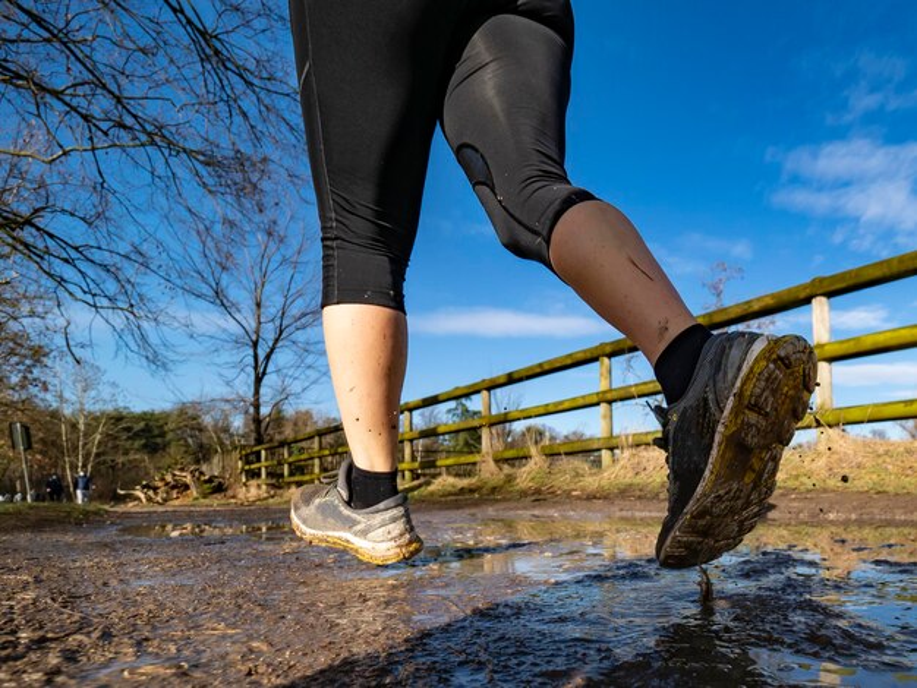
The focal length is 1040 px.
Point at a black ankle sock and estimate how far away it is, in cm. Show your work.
Position in the image: (680, 362)
Edge pixels: (665, 401), (698, 325)
Span in pixels = sqrt((698 - 665)**2 + (401 - 325)**2) = 83 px
Real span ~ 8.7 cm
Distance = focal length * real span / span in pixels = 1040 * 8.7 / 83 = 109.0 cm
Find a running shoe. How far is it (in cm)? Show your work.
Position in the image: (730, 441)
Edge pixels: (677, 567), (771, 335)
Span in pixels = sqrt((771 - 677)**2 + (567 - 335)**2) = 250 px
Real span ~ 25.8 cm
Distance = focal length * real span / span in pixels = 1040 * 25.8 / 250 = 107.3 cm
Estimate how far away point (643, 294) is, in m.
1.111
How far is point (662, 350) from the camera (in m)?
1.109
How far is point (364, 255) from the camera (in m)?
1.297
